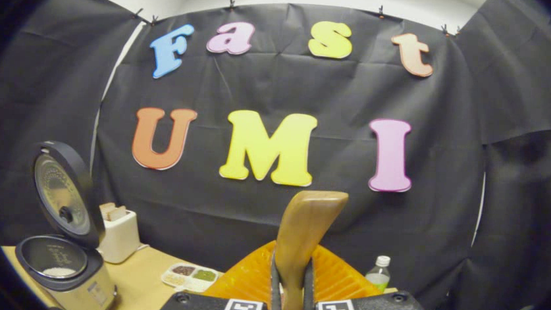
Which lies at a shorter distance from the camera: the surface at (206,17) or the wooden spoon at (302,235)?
The wooden spoon at (302,235).
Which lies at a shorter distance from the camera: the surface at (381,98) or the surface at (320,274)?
The surface at (320,274).
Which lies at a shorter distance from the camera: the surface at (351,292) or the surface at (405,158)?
The surface at (351,292).
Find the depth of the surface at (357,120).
73.4cm.
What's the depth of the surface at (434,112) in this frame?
64.7cm.
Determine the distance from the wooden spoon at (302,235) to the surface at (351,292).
3.9cm.
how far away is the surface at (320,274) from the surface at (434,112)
86.6cm.
